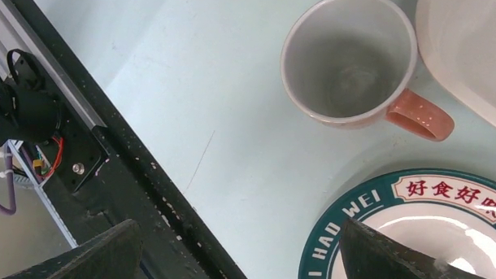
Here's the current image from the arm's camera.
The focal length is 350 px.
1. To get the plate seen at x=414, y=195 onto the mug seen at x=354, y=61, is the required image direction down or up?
Up
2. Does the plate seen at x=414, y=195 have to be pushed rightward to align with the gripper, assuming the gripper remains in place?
Nope
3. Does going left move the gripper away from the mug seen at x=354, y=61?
Yep
